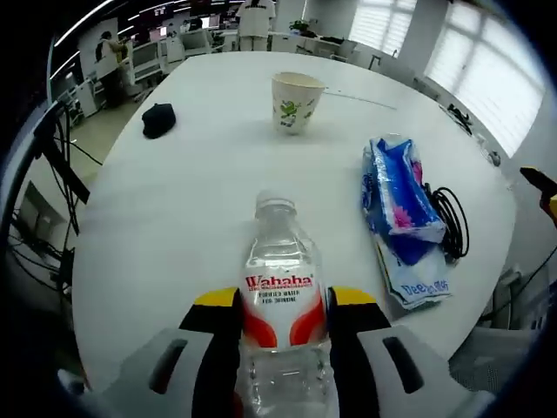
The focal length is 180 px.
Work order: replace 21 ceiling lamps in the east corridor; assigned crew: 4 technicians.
what is distance of the point at 233,97 to the camera
12.3 inches

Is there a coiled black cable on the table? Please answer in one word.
Yes

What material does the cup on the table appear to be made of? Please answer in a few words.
Paper

I'm wondering how far the round white table located at 191,218 is from the paper cup located at 296,102.
7.3 inches

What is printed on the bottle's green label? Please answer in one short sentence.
The label is not green but red and white, and it bears the name Wahaha.

depth of the round white table located at 191,218
6.6 inches

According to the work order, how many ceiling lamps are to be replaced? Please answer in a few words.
21 ceiling lamps

Find the depth of the paper cup located at 296,102.
8.2 inches

